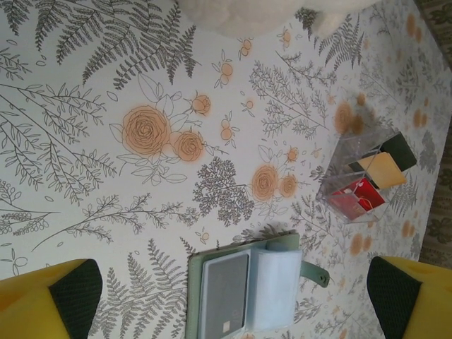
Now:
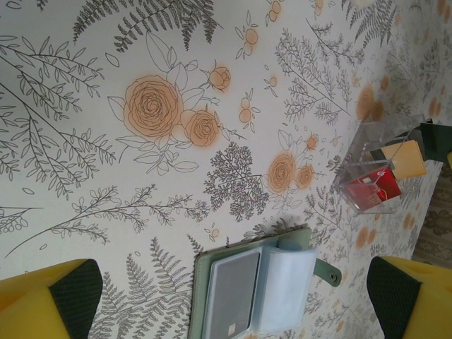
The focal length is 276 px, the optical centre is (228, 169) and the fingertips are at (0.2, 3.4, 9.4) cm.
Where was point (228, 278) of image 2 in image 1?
[220, 278]
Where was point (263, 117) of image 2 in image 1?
[242, 135]
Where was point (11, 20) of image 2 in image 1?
[39, 74]
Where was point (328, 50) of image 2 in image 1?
[300, 75]
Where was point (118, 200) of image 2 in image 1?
[119, 206]
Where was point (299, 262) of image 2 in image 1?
[285, 262]
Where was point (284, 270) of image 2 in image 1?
[272, 270]
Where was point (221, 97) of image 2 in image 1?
[203, 119]
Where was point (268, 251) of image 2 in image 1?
[256, 253]
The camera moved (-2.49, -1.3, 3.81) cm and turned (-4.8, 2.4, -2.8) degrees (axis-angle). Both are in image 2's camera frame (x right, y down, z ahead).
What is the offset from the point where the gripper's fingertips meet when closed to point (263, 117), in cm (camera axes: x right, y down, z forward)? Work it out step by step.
In image 1: (242, 135)
Lens distortion: small
Without the rotation = (242, 135) rotated by (4.8, -2.4, 2.8) degrees = (233, 112)
Shift in x = 233 − 263 = -30 px
Pixels from centre = 233 − 228 = 5 px
Depth = (focal length × move right − pixels from centre × move ahead) ÷ shift = (276 × (-2.49) − 5 × 3.81) ÷ (-30) = (-687.24 − 19.05) ÷ (-30) = -706.29 ÷ (-30) = 23.5 cm
Right of the camera = (x − centre x) × depth ÷ focal length = (263 − 228) × 23.5 ÷ 276 = 3.0 cm
Down from the camera = (y − centre y) × depth ÷ focal length = (117 − 169) × 23.5 ÷ 276 = -4.4 cm
Offset = (right, down, depth) − fingertips = (3.0, -4.4, 23.5) − (0.2, 3.4, 9.4) = (2.8, -7.8, 14.1) cm
Is that point where the fingertips would close? no
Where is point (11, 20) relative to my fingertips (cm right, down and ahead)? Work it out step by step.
In image 1: (39, 74)
Lens distortion: small, but the parallax is too slight for a reliable depth
Depth by eye ≈ 12.5 cm
Right of the camera = (x − centre x) × depth ÷ focal length = (11 − 228) × 12.5 ÷ 276 = -9.8 cm
Down from the camera = (y − centre y) × depth ÷ focal length = (20 − 169) × 12.5 ÷ 276 = -6.7 cm
Offset = (right, down, depth) − fingertips = (-9.8, -6.7, 12.5) − (0.2, 3.4, 9.4) = (-10.0, -10.1, 3.1) cm
Is that point where the fingertips would close? no
